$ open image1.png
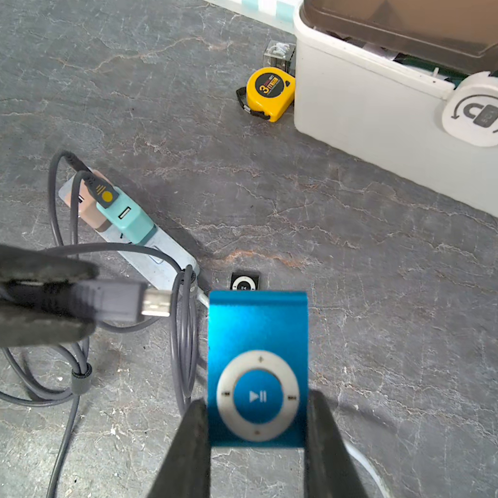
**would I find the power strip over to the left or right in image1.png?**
Left.

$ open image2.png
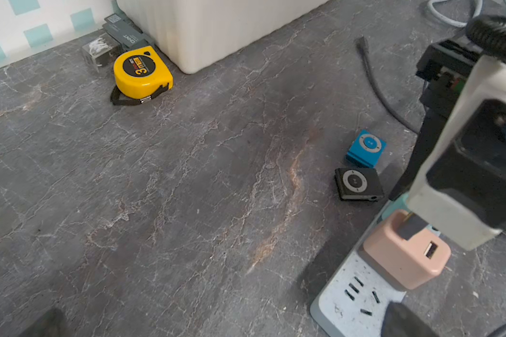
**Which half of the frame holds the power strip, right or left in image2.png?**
Right.

